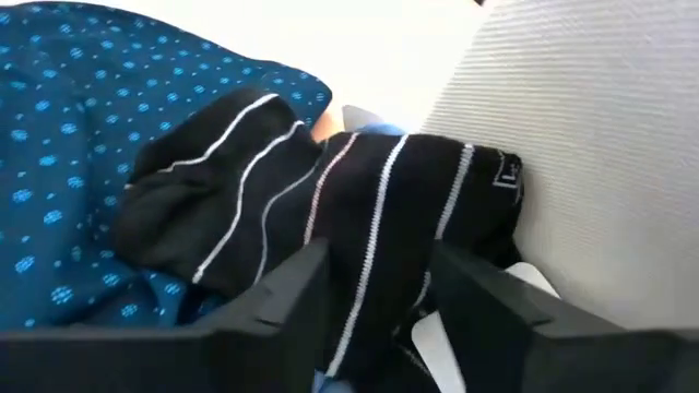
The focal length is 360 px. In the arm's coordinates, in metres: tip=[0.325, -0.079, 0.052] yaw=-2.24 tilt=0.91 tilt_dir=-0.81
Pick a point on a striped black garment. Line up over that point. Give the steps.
Striped black garment: at (241, 190)
Spot straight below the gripper: (382, 256)
Gap right in the image ≈ -0.048 m
Gap up in the image ≈ 0.033 m
Image right, in the arm's axes = (cos(yaw), sin(yaw)) = (cos(-2.24), sin(-2.24)) = (-0.620, -0.784)
Image up, in the arm's axes = (-sin(yaw), cos(yaw)) = (0.784, -0.620)
Move = gap right * image right + gap up * image up = -0.048 * (-0.620, -0.784) + 0.033 * (0.784, -0.620) = (0.056, 0.017) m
Target = tip + move = (0.325, -0.079) + (0.056, 0.017) = (0.381, -0.062) m
Length of the move = sqrt(0.056^2 + 0.017^2) = 0.059 m
Lined up before moving (within 0.02 m)? 0.059 >= 0.02, so no
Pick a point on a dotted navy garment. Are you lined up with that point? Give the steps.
Dotted navy garment: at (110, 75)
Spot straight below the gripper: (382, 256)
Gap right in the image ≈ -0.129 m
Gap up in the image ≈ 0.111 m
Image right, in the arm's axes = (cos(yaw), sin(yaw)) = (cos(-2.24), sin(-2.24)) = (-0.620, -0.784)
Image up, in the arm's axes = (-sin(yaw), cos(yaw)) = (0.784, -0.620)
Move = gap right * image right + gap up * image up = -0.129 * (-0.620, -0.784) + 0.111 * (0.784, -0.620) = (0.167, 0.032) m
Target = tip + move = (0.325, -0.079) + (0.167, 0.032) = (0.492, -0.047) m
Length of the move = sqrt(0.167^2 + 0.032^2) = 0.170 m
Lined up (within 0.02 m)? 0.170 >= 0.02, so no
